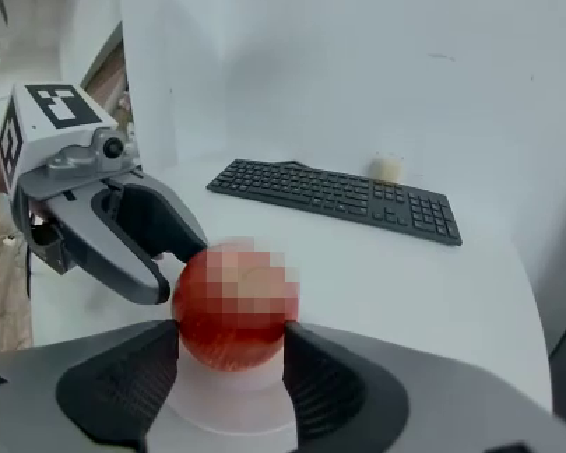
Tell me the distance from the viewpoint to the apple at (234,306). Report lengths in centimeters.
Approx. 10.6 cm
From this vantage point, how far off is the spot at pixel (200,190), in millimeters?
Approx. 403 mm
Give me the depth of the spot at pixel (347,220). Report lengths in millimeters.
Approx. 337 mm
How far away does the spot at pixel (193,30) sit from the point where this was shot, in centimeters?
Approx. 44.2 cm
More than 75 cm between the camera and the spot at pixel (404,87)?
No
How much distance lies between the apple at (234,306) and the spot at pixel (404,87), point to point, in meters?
Approx. 0.495 m
